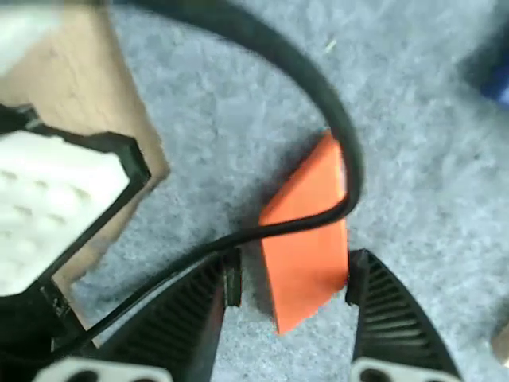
Prompt: How much distance lies between the spot at column 53, row 210 and the spot at column 479, row 156, point to point? I need it in m. Reply in plain English.
Response: Looks like 0.113 m.

Prompt: How far does the camera sit from the grey desk at column 199, row 119? I need it in m. Reply in plain English.
Response: It's about 0.094 m away.

Prompt: Say which is more distant from the camera: the spot at column 479, row 156 or the spot at column 91, row 363. Reply in plain English.
Response: The farther one is the spot at column 479, row 156.

Prompt: Would you say the spot at column 71, row 191 lies more than 0.2 m from where the camera is?
Response: no

Prompt: Find the distance between the spot at column 68, row 62 and the camera. I need it in m. Reply in plain English.
Response: 0.091 m from the camera.

Prompt: How far is the spot at column 412, row 171 from where the picture was taken? I need it in m. Reply in plain English.
Response: I'd say 0.101 m.

